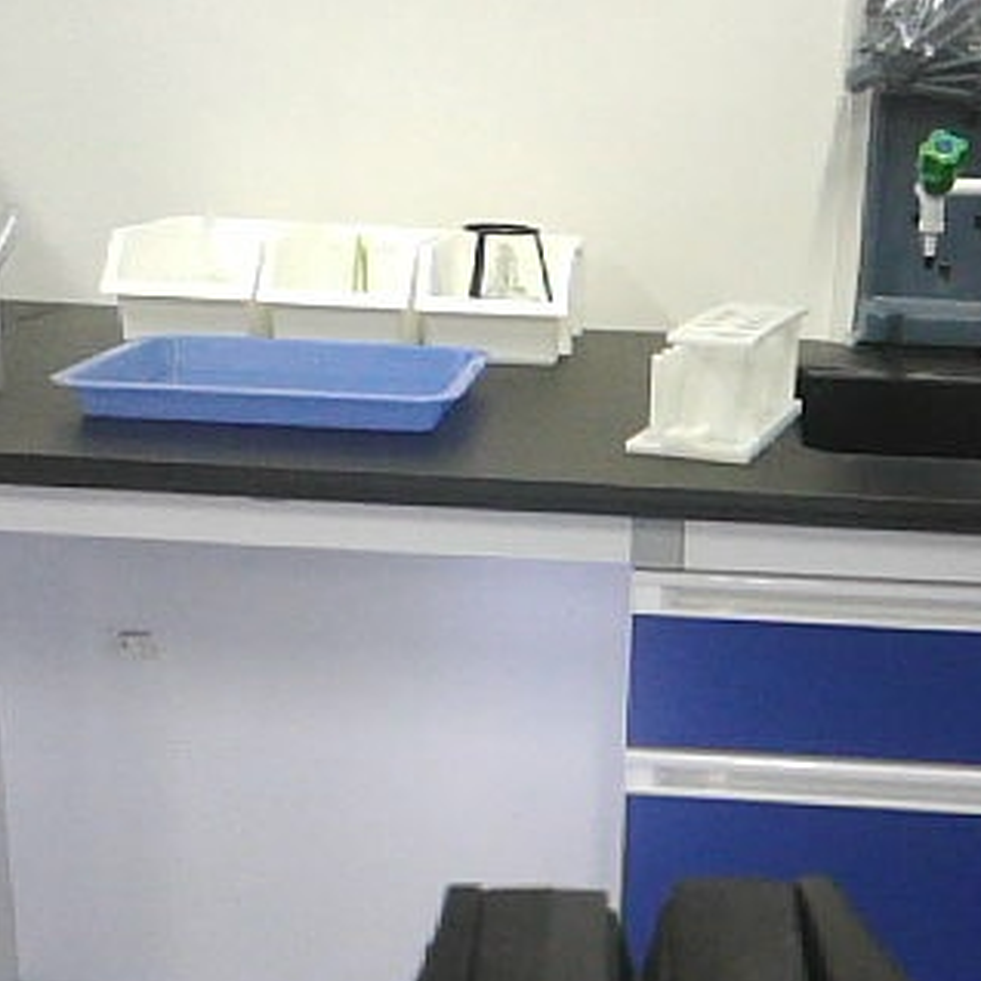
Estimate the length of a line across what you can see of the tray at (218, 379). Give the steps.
True size: about 33.0 cm
Edge pixels: (60, 372), (467, 390)
Size in the image = sqrt((467 - 60)^2 + (390 - 372)^2) = 407 px
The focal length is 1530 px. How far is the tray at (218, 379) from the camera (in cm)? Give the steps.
Depth = focal length * true size / size in the image = 1530 * 33.0 / 407 = 124.1 cm
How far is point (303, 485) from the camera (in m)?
1.110
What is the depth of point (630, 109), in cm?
172.1
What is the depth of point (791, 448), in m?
1.230
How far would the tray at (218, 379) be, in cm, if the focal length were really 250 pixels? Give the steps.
Depth = focal length * true size / size in the image = 250 * 33.0 / 407 = 20.3 cm
